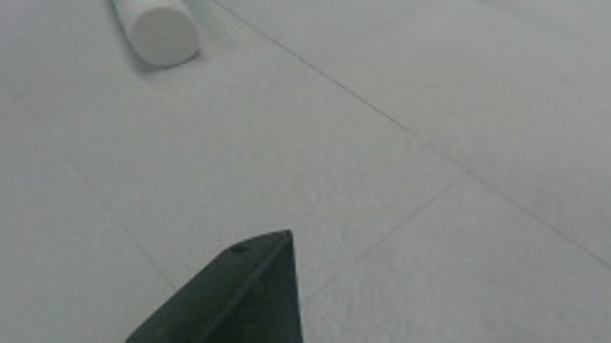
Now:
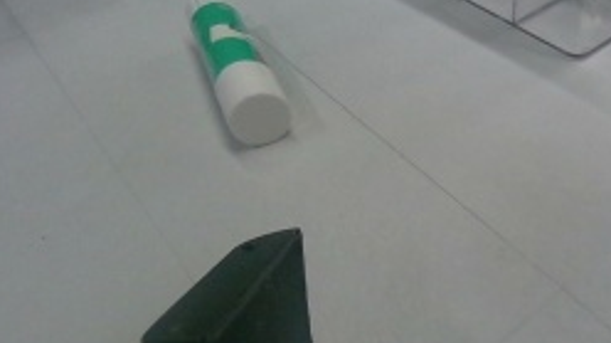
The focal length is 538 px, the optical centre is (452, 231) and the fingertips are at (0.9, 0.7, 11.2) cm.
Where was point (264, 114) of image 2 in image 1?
[168, 30]
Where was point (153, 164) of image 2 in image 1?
[58, 89]
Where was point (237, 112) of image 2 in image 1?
[139, 27]
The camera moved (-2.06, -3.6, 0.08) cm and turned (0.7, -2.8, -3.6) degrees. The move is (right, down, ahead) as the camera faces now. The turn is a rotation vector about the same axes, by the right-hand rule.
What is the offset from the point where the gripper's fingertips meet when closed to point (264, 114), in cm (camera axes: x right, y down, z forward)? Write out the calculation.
Match in image 1: (168, 30)
Lens distortion: small
Corrected for the turn = (168, 30) rotated by (-0.7, 2.8, 3.6) degrees = (214, 26)
Parallax in y = 26 − 114 = -88 px
Pixels from centre = 26 − 231 = -205 px
Depth = (focal length × move down − pixels from centre × move ahead) / parallax = (538 × (-3.6) − (-205) × 0.08) / (-88) = (-1936.8 − (-16.4)) / (-88) = -1920.4 / (-88) = 21.8 cm
Right of the camera = (x − centre x) × depth / focal length = (264 − 452) × 21.8 / 538 = -7.6 cm
Down from the camera = (y − centre y) × depth / focal length = (114 − 231) × 21.8 / 538 = -4.7 cm
From the fingertips = (right, down, depth) − fingertips = (-7.6, -4.7, 21.8) − (0.9, 0.7, 11.2) = (-8.5, -5.4, 10.6) cm
Would the fingertips close on that exact spot? no
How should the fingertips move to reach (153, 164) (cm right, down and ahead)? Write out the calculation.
Match in image 1: (58, 89)
Lens distortion: small
Corrected for the turn = (58, 89) rotated by (-0.7, 2.8, 3.6) degrees = (107, 78)
Parallax in y = 78 − 164 = -86 px
Pixels from centre = 78 − 231 = -153 px
Depth = (focal length × move down − pixels from centre × move ahead) / parallax = (538 × (-3.6) − (-153) × 0.08) / (-86) = (-1936.8 − (-12.24)) / (-86) = -1924.56 / (-86) = 22.4 cm
Right of the camera = (x − centre x) × depth / focal length = (153 − 452) × 22.4 / 538 = -12.4 cm
Down from the camera = (y − centre y) × depth / focal length = (164 − 231) × 22.4 / 538 = -2.8 cm
From the fingertips = (right, down, depth) − fingertips = (-12.4, -2.8, 22.4) − (0.9, 0.7, 11.2) = (-13.3, -3.5, 11.2) cm
Would the fingertips close on that exact spot? no
